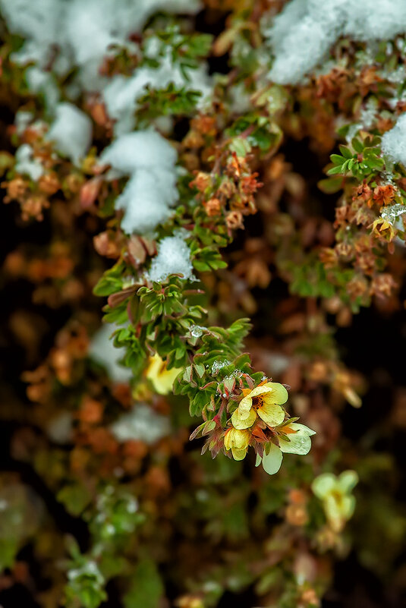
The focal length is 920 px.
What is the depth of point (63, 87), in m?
0.47
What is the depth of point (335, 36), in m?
0.41
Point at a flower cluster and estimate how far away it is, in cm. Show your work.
Position in the image: (265, 427)
Edge pixels: (243, 389), (281, 460)
Span in pixels = √((281 - 243)² + (460 - 389)²) = 81 px
Actual span ≈ 2.9 cm
Depth = focal length × actual span / span in pixels = 920 × 2.9 / 81 = 32.9 cm
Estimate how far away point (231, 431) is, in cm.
33.0
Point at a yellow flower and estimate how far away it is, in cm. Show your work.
Position in the image: (336, 496)
Edge pixels: (335, 475), (339, 531)
Span in pixels = √((339 - 335)² + (531 - 475)²) = 56 px
Actual span ≈ 3.0 cm
Depth = focal length × actual span / span in pixels = 920 × 3.0 / 56 = 49.3 cm
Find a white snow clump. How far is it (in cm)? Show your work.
Position in the image: (143, 178)
Edge pixels: (139, 130), (149, 231)
Span in pixels = √((149 - 139)² + (231 - 130)²) = 101 px
Actual span ≈ 4.6 cm
Depth = focal length × actual span / span in pixels = 920 × 4.6 / 101 = 41.9 cm
